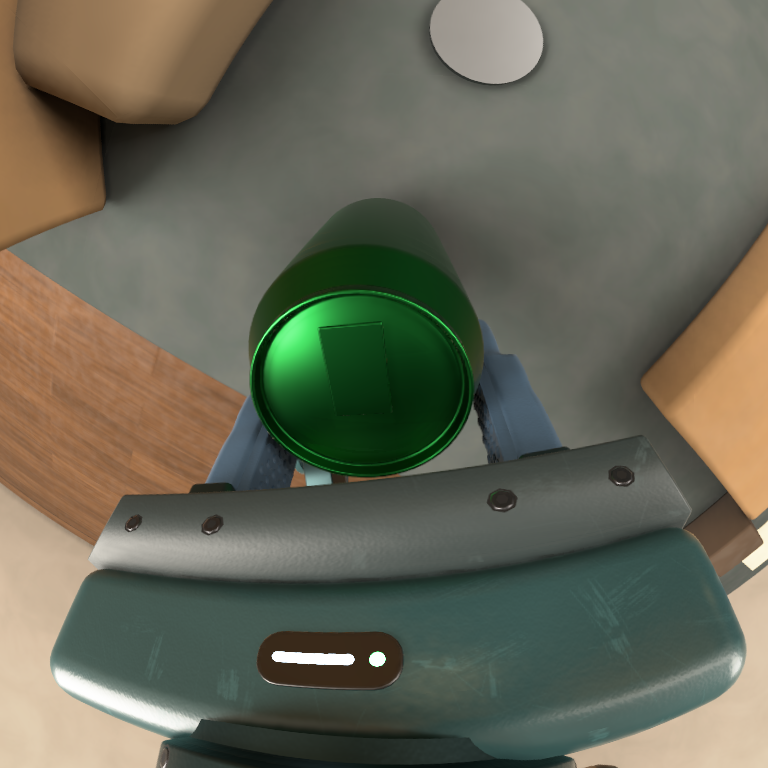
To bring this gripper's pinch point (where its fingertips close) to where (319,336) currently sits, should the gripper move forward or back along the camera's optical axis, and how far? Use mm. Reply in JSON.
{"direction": "back", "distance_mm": 68}

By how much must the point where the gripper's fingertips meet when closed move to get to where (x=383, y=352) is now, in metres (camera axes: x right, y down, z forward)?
(0.000, 0.004, -0.066)

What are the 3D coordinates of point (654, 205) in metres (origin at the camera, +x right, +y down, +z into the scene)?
(0.169, -0.111, 0.189)

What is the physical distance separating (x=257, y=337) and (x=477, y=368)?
0.178 ft

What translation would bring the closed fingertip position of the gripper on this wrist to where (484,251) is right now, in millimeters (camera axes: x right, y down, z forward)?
(58, -66, 62)

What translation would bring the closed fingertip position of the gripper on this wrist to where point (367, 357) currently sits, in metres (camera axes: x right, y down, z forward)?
(-0.004, 0.005, -0.065)

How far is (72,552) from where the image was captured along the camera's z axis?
1745mm

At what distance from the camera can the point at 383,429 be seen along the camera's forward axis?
10.0 cm

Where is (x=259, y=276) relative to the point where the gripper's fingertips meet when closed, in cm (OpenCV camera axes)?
(-7.5, -5.4, 7.3)

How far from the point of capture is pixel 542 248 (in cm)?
21.1

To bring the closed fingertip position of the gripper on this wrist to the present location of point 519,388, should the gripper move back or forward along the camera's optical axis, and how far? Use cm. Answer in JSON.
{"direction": "back", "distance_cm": 5.1}

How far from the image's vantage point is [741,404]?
20.9cm

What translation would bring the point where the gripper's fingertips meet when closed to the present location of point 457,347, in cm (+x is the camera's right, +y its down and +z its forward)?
(1.6, 0.3, -6.9)

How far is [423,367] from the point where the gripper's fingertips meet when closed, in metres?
0.064

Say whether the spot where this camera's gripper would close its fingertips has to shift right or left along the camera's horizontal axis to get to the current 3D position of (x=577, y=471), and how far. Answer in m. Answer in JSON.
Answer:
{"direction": "right", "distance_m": 0.032}

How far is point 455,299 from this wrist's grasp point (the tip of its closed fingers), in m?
0.066

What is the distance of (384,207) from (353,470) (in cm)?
10.0

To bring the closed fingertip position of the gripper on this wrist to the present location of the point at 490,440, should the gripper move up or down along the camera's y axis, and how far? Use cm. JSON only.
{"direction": "down", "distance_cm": 2.5}

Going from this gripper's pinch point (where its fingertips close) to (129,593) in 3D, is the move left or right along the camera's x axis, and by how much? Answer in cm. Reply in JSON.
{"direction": "left", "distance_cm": 4.4}

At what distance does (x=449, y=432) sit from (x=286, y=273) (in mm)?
56
